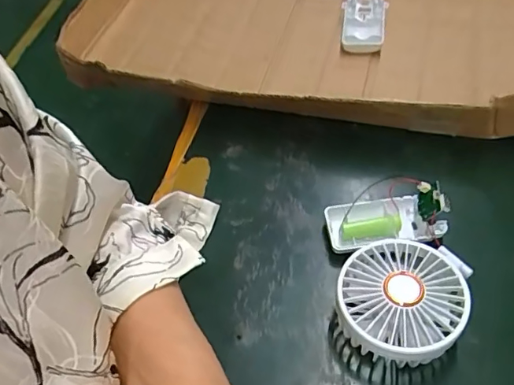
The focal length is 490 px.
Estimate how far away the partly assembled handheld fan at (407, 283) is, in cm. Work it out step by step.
Endpoints: (397, 177), (399, 366)
Real span ≈ 14.2 cm
Span in pixels = √((399 - 397)² + (366 - 177)²) = 189 px
Distance from the camera = focal length · real span / span in pixels = 490 · 14.2 / 189 = 36.8 cm
